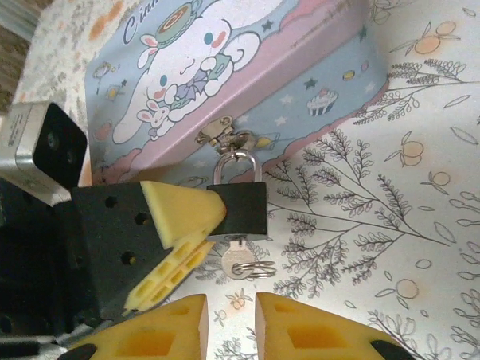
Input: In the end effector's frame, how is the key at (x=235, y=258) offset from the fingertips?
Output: 0.3cm to the right, 2.3cm down and 5.5cm forward
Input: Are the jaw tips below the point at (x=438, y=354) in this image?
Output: no
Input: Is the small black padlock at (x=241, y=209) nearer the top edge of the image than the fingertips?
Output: yes
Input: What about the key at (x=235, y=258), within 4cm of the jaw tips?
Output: no
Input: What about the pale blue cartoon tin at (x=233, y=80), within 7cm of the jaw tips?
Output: no
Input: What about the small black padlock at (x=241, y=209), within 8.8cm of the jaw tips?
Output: yes
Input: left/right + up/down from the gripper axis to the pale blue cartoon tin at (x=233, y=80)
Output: 0.2cm to the right and 5.7cm up
